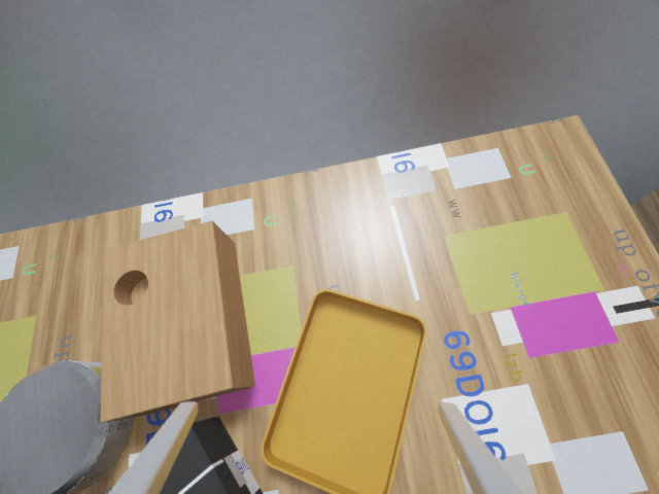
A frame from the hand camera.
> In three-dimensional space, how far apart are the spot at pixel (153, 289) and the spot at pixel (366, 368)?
0.159 m.
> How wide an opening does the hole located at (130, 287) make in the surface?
0.025 m.
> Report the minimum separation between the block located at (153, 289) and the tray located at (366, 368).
0.022 m.
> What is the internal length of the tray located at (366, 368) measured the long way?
0.116 m.
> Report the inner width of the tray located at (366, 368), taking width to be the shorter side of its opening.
0.080 m.
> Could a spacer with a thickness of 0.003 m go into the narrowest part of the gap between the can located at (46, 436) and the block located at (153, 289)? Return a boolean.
True
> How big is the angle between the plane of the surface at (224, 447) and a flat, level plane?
90°.
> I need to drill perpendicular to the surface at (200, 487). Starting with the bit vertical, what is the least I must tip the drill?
0°.
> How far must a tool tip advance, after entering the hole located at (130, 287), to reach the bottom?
0.019 m.
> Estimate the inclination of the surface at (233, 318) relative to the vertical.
0°.
